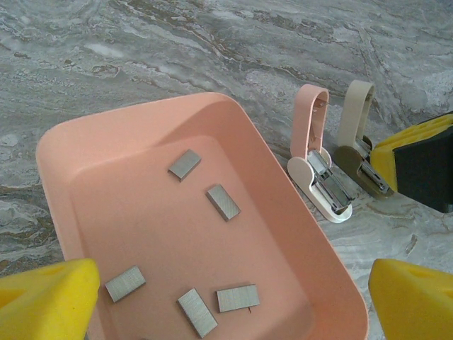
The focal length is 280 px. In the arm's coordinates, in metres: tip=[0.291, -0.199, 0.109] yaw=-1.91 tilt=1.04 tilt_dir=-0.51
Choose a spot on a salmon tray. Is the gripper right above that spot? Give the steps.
Salmon tray: at (141, 113)
Spot straight below the gripper: (192, 305)
Offset right in the picture ~ -0.047 m
Offset up in the picture ~ 0.107 m
Picture right, in the arm's axes = (cos(yaw), sin(yaw)) = (cos(-1.91), sin(-1.91)) = (-0.333, -0.943)
Picture up, in the arm's axes = (-sin(yaw), cos(yaw)) = (0.943, -0.333)
Move = offset right * picture right + offset up * picture up = -0.047 * (-0.333, -0.943) + 0.107 * (0.943, -0.333) = (0.117, 0.009) m
Target = tip + move = (0.291, -0.199) + (0.117, 0.009) = (0.408, -0.190) m
Distance to move = sqrt(0.117**2 + 0.009**2) = 0.117 m
Lined up (within 0.02 m)? 0.117 >= 0.02, so no
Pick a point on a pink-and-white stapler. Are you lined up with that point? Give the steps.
Pink-and-white stapler: at (318, 155)
Spot straight below the gripper: (192, 305)
Offset right in the picture ~ 0.093 m
Offset up in the picture ~ 0.115 m
Picture right, in the arm's axes = (cos(yaw), sin(yaw)) = (cos(-1.91), sin(-1.91)) = (-0.333, -0.943)
Picture up, in the arm's axes = (-sin(yaw), cos(yaw)) = (0.943, -0.333)
Move = offset right * picture right + offset up * picture up = 0.093 * (-0.333, -0.943) + 0.115 * (0.943, -0.333) = (0.077, -0.126) m
Target = tip + move = (0.291, -0.199) + (0.077, -0.126) = (0.368, -0.325) m
Distance to move = sqrt(0.077**2 + (-0.126)**2) = 0.148 m
Lined up (within 0.02 m)? 0.148 >= 0.02, so no
